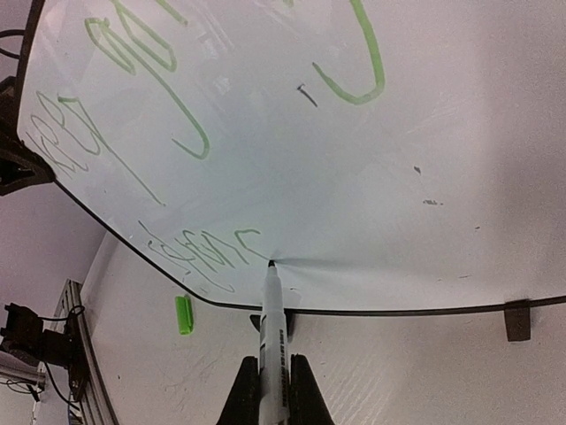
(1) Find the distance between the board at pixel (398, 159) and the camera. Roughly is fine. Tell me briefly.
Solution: I'd say 3 inches.
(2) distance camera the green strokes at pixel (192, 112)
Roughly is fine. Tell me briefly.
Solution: Approximately 3 inches.
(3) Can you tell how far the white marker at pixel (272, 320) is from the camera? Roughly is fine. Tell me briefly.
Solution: Close to 4 inches.
